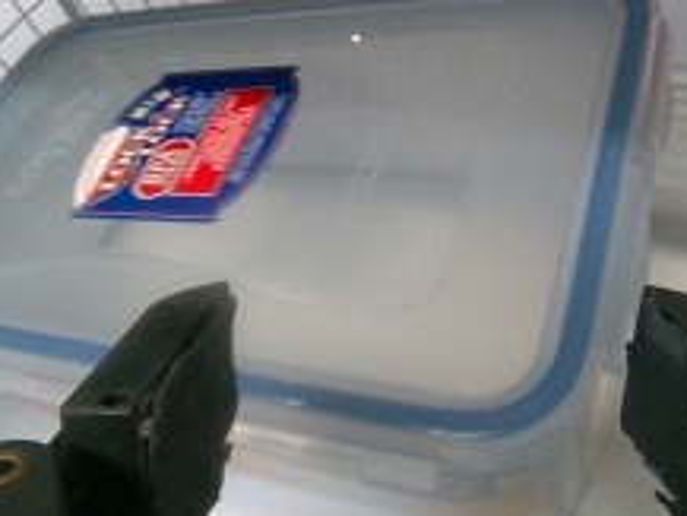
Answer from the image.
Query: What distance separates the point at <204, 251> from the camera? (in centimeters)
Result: 16.3 cm.
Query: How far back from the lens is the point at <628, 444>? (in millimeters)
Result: 161 mm.
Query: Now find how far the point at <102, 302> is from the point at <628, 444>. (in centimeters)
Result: 13.0 cm.
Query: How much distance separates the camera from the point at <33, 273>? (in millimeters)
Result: 179 mm.
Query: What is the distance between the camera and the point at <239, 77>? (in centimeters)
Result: 20.2 cm.
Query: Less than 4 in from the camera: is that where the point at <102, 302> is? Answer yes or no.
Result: No.
